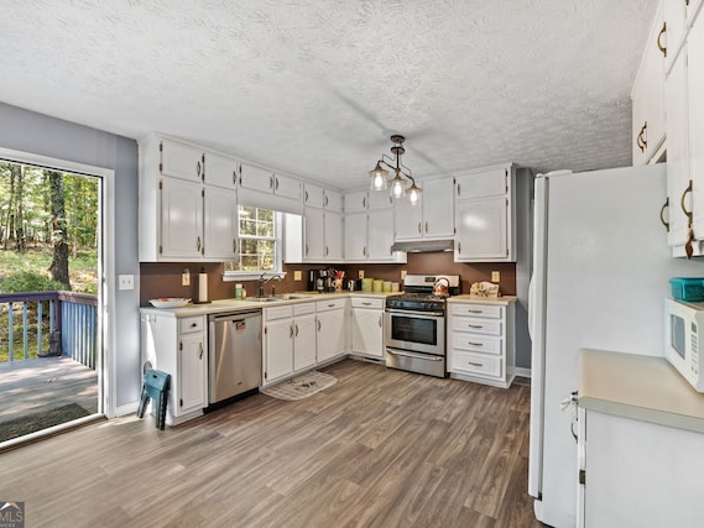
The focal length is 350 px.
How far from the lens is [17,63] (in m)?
1.84

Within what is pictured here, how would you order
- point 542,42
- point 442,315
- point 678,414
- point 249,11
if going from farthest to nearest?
point 442,315 → point 542,42 → point 249,11 → point 678,414

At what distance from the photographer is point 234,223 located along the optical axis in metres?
3.53

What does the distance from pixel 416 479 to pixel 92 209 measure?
18.7ft

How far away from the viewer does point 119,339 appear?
2.89 m

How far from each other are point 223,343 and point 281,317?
29.4 inches

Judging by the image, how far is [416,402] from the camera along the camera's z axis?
3.27 m

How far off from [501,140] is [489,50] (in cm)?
147

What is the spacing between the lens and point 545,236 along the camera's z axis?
5.90ft

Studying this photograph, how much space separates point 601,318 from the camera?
1655mm

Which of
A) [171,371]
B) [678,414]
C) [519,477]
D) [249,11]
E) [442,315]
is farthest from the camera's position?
[442,315]

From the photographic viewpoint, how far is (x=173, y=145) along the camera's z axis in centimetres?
299

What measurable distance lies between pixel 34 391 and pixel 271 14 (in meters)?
4.14

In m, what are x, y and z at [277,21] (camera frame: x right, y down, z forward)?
(-0.34, -1.10, 1.57)

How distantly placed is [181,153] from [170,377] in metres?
1.93

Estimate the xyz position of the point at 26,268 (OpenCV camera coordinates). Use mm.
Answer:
(-4650, 71, 4799)

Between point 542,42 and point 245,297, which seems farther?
point 245,297

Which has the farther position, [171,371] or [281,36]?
[171,371]

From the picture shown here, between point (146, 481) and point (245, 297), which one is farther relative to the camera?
point (245, 297)

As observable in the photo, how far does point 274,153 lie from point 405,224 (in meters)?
2.01

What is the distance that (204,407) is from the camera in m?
2.97

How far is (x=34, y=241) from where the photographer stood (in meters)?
4.92

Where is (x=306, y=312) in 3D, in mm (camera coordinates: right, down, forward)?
(-538, 561, 4008)
